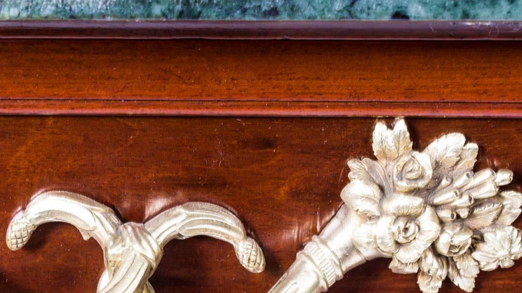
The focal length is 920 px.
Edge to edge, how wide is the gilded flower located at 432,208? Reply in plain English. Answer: Side to side, the width of the gilded flower located at 432,208 is about 59 mm.
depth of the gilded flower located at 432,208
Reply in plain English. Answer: Relative to the camera, the gilded flower located at 432,208 sits at a depth of 283 mm.
